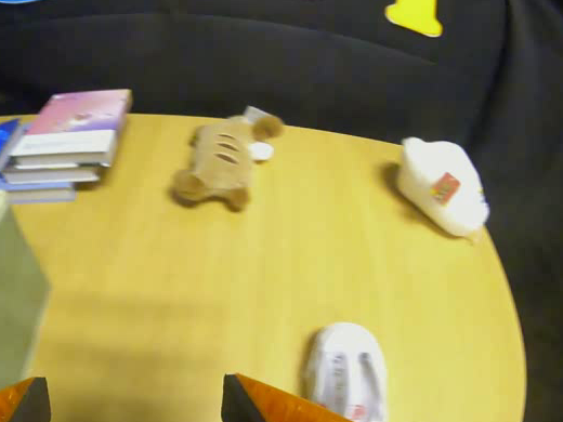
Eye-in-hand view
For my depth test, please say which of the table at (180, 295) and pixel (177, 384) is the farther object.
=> table at (180, 295)
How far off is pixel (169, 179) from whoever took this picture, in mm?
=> 562
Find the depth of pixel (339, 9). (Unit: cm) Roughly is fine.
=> 64
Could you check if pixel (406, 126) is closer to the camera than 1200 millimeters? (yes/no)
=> yes
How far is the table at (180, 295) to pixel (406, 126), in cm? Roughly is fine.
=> 75
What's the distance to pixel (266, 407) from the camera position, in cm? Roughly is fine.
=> 11
